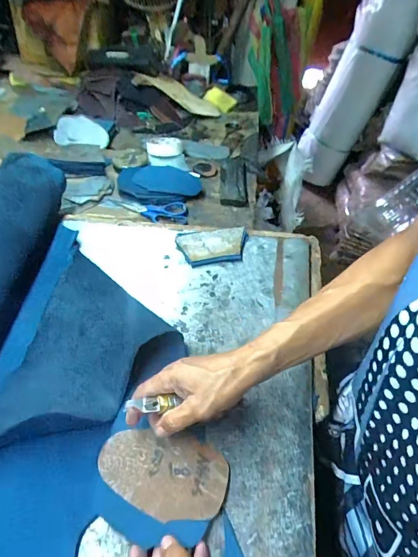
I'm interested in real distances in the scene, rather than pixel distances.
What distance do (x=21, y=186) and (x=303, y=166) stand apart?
2.807 ft

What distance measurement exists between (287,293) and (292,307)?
2.4cm

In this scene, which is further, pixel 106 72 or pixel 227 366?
pixel 106 72

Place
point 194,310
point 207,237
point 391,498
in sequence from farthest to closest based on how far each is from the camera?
1. point 207,237
2. point 194,310
3. point 391,498

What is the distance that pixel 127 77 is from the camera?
0.98 metres

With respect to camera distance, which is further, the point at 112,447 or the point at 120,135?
the point at 120,135

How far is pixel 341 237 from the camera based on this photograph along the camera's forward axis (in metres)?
1.85

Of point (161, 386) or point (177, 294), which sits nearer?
point (161, 386)

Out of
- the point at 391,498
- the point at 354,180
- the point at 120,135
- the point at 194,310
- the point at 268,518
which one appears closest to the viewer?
the point at 391,498

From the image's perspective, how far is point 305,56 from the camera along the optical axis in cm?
127.0

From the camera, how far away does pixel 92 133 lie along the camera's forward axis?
86.9 centimetres

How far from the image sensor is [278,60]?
1.11 m

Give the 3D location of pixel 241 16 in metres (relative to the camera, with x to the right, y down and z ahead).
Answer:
(0.105, -0.862, 1.220)

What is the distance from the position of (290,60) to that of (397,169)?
0.93 meters

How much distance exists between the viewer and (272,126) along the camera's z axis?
1.18 meters

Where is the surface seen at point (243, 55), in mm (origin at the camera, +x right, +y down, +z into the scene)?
(119, -768, 1276)

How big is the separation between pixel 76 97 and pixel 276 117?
23.35 inches

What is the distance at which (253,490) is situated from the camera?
1.314 ft

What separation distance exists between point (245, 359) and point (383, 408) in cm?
13.0

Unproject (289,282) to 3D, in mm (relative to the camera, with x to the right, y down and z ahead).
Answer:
(124, 6, 572)

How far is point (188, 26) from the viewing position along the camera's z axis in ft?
3.56

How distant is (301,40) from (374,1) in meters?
0.85

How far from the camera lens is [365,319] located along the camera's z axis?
0.38 m
